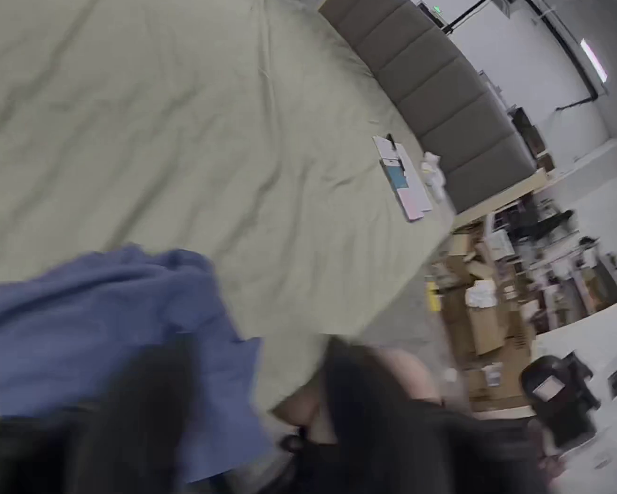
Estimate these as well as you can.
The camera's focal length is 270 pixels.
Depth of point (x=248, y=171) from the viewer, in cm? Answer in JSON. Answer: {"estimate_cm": 33.8}
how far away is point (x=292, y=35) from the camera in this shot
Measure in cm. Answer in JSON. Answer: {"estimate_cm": 67.1}
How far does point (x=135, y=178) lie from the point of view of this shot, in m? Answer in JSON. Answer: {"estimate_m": 0.231}
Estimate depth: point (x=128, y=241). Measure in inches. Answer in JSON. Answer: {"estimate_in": 8.2}
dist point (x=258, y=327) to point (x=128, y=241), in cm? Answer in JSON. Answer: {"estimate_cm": 15.7}
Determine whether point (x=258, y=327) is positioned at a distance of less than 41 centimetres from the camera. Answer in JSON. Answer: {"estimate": true}
